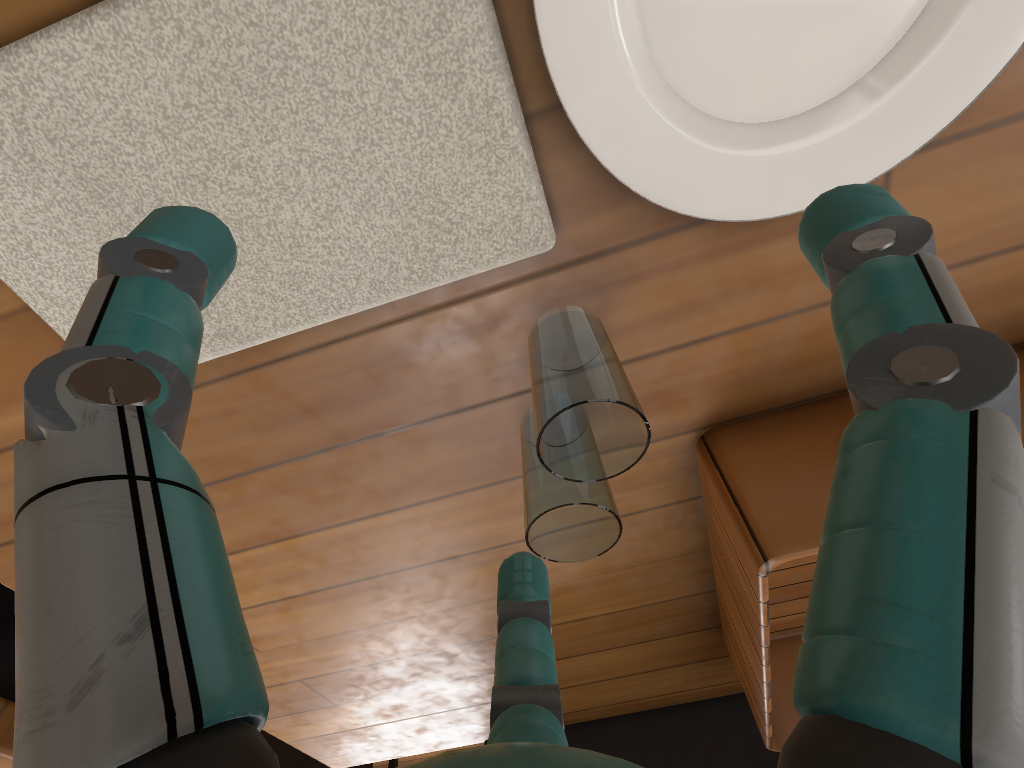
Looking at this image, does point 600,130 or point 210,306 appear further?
point 210,306

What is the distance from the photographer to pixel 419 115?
28.2cm

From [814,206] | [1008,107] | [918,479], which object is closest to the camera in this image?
[918,479]

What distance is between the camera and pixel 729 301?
386 mm

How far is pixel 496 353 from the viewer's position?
0.404m

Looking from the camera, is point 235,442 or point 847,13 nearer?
point 847,13

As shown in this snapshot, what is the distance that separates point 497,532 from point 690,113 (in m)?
0.426

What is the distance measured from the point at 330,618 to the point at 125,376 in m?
0.666

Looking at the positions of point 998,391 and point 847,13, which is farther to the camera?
point 847,13

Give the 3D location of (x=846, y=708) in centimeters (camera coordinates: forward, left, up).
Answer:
(4.6, -3.1, -3.0)

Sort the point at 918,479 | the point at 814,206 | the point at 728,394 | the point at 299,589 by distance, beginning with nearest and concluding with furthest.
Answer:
the point at 918,479
the point at 814,206
the point at 728,394
the point at 299,589

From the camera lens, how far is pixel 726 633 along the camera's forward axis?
2.162 ft

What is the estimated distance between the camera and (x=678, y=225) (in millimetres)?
347

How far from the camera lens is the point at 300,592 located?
1.954ft

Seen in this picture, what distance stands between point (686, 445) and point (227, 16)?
0.457 m

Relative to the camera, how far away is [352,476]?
1.578ft

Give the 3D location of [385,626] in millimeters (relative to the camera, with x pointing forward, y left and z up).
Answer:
(653, 166, -318)

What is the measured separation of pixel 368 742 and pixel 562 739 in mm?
996

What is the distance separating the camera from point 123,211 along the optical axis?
30.5 centimetres

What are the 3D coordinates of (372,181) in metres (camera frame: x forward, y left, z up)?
(0.302, 0.085, 0.123)

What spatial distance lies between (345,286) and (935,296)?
0.326 metres

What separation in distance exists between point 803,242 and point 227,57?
0.297m

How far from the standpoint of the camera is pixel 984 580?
0.047 metres
